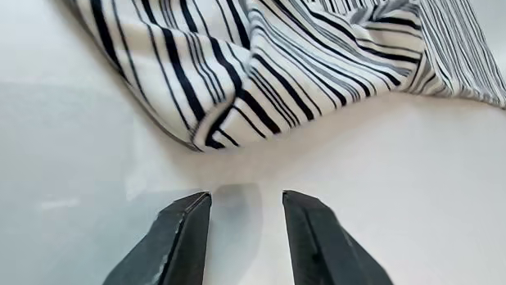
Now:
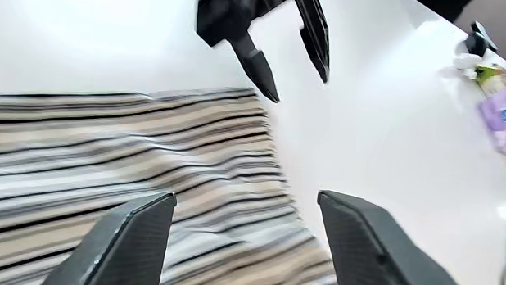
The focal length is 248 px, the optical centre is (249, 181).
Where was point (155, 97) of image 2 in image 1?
out of view
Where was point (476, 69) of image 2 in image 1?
out of view
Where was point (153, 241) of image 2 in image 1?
on the gripper
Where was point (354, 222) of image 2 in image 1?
on the gripper
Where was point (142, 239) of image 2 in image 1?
on the gripper
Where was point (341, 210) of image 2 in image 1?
on the gripper
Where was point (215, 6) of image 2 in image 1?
out of view
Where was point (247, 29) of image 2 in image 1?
out of view
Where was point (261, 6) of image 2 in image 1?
out of view
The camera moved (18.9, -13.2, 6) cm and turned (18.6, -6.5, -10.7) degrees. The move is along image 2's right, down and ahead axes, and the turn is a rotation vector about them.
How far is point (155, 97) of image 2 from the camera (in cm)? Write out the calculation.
In image 1: out of view, so can't triangulate
Depth ≈ 22.0 cm
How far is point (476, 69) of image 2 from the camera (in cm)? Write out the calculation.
In image 1: out of view, so can't triangulate
Depth ≈ 61.8 cm
